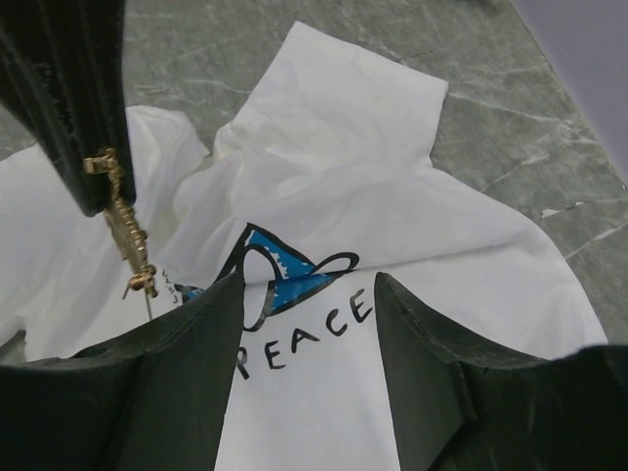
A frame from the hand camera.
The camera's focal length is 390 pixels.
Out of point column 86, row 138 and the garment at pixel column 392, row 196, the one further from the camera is the garment at pixel column 392, row 196.
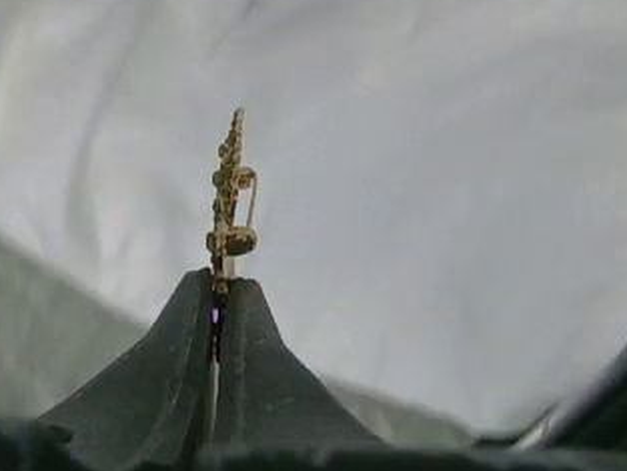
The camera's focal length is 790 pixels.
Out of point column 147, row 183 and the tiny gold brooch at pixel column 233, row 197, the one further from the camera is point column 147, row 183.
